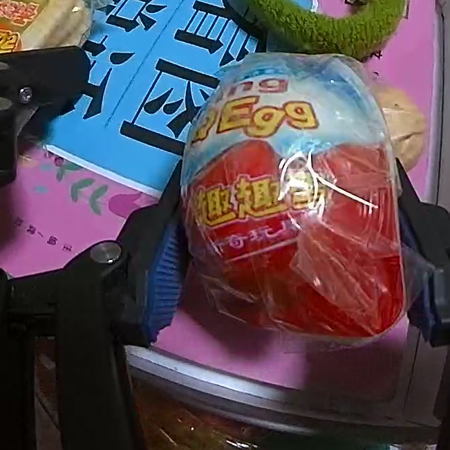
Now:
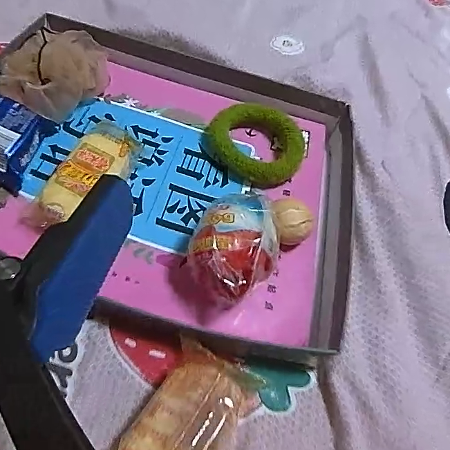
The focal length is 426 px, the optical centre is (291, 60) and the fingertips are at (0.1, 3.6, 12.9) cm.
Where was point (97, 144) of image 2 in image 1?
out of view
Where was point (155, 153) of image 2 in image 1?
[144, 10]
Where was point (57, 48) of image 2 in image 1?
out of view
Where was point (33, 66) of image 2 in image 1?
out of view
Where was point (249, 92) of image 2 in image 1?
out of view
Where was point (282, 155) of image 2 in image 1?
[364, 9]
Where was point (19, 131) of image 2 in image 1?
out of view
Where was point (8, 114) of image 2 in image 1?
out of view
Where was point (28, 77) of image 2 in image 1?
out of view
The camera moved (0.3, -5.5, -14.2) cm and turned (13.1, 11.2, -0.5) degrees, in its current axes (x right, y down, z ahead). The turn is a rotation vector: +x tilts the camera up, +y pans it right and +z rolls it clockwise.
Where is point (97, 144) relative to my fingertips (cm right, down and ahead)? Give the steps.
Same point in image 1: out of view, so can't triangulate
Estimated depth ≈ 26.8 cm
Right of the camera ≈ -13.4 cm
Down from the camera ≈ 5.8 cm
Offset = (right, down, depth) - fingertips = (-13.4, 5.8, 26.8) - (0.1, 3.6, 12.9) = (-13.5, 2.2, 13.9) cm
Between the fingers? no
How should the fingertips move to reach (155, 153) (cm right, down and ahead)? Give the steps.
Same point in image 1: (144, 10)
Lens distortion: small
Corrected for the turn = (144, 10) rotated by (-13.1, -11.2, 0.5) degrees = (43, 106)
Parallax in x = 43 - 155 = -112 px
Pixels from centre = 43 - 291 = -248 px
Depth = (focal length × move right - pixels from centre × move ahead) / parallax = (426 × 0.3 - (-248) × (-14.2)) / (-112) = (127.8 - 3521.6) / (-112) = -3393.8 / (-112) = 30.3 cm
Right of the camera ≈ -10.2 cm
Down from the camera ≈ 7.0 cm
Offset = (right, down, depth) - fingertips = (-10.2, 7.0, 30.3) - (0.1, 3.6, 12.9) = (-10.3, 3.4, 17.4) cm
Between the fingers? no
